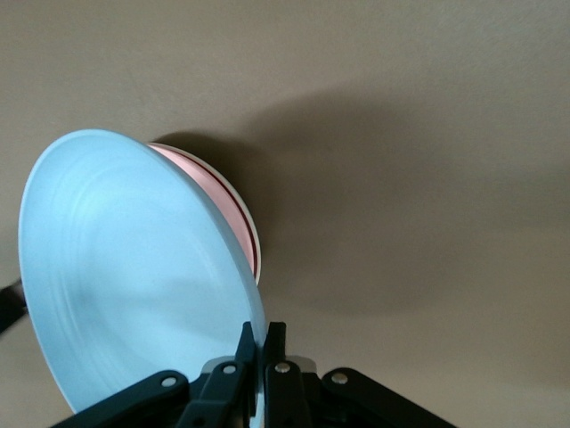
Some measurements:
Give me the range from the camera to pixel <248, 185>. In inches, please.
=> 11.9 inches
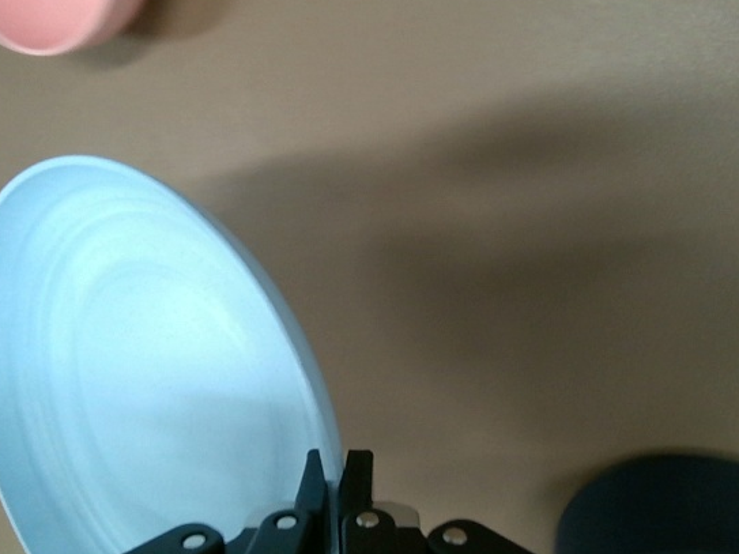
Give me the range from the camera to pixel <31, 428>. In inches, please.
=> 9.4 inches
